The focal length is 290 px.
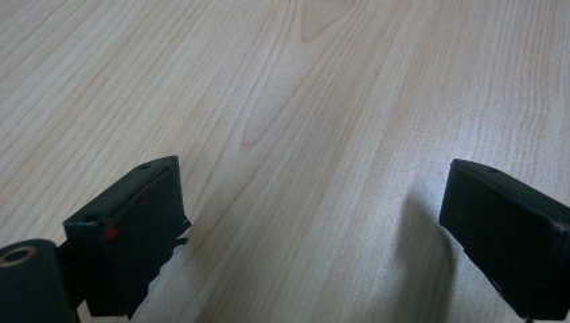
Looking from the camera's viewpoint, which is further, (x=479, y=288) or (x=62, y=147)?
(x=62, y=147)

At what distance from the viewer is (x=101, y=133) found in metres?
0.119

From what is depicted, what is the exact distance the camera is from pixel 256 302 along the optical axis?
9.2cm

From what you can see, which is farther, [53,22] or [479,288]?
[53,22]

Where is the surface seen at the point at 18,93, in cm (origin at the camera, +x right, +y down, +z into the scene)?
(-11.9, -3.1, 13.0)

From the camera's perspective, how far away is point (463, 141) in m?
0.112

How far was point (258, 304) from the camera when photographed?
9.2 centimetres

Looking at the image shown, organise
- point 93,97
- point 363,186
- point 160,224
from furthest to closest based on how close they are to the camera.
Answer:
point 93,97 → point 363,186 → point 160,224

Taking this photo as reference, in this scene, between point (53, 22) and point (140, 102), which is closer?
point (140, 102)

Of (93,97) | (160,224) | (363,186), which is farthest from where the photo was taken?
(93,97)

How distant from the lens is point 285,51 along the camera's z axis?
132 mm

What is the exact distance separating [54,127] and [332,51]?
4.88 inches

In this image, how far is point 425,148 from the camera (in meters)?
0.111

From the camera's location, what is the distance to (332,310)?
0.297 feet

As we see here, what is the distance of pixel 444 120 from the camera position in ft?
0.379

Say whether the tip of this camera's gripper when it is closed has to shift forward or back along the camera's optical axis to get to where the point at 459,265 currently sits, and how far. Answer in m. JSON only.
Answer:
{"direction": "back", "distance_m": 0.019}

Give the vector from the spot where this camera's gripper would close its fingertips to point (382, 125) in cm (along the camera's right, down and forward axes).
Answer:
(2.9, -2.2, 0.2)

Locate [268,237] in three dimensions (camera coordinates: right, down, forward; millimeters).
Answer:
(-6, 26, 100)

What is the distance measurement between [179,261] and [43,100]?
98mm

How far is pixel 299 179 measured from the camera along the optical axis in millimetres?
108

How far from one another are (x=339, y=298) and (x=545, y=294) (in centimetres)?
5.1

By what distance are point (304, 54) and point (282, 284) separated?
0.314 feet

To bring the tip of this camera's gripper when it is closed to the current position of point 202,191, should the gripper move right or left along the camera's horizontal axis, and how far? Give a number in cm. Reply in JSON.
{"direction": "left", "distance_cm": 4.0}

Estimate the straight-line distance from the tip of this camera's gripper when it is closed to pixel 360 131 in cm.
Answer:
2.8

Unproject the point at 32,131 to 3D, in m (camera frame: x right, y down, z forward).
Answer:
(-0.106, -0.013, 0.121)

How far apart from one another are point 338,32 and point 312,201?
0.082 meters
